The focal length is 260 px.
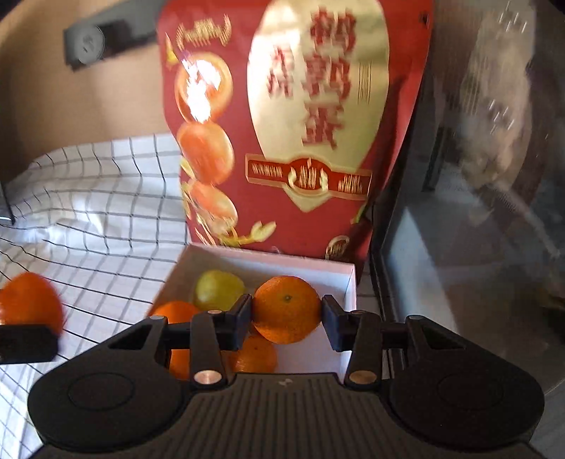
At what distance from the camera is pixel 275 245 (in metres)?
0.291

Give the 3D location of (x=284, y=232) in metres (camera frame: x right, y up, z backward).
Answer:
(-0.001, 0.005, -0.278)

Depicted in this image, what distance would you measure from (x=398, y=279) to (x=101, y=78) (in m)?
0.511

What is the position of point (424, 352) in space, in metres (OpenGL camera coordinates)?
(0.040, -0.033, -0.062)

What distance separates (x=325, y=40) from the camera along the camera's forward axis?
0.550ft

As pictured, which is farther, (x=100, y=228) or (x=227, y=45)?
(x=100, y=228)

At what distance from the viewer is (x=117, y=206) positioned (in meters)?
0.365

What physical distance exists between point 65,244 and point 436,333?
0.535 metres

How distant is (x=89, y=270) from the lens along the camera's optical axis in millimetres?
343

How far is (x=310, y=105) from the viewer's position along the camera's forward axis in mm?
199

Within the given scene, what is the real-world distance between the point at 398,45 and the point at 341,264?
0.735 feet

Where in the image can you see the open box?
(348, 282)

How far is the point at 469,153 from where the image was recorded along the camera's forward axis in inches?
8.38

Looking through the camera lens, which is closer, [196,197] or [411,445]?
[411,445]

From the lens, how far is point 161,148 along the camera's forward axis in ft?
1.157

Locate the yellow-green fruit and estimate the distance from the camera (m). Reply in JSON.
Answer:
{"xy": [220, 290], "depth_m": 0.264}

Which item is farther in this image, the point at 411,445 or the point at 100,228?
the point at 100,228

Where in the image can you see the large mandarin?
(30,300)

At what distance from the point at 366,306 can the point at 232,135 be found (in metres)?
0.250

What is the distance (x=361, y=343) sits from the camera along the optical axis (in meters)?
0.073
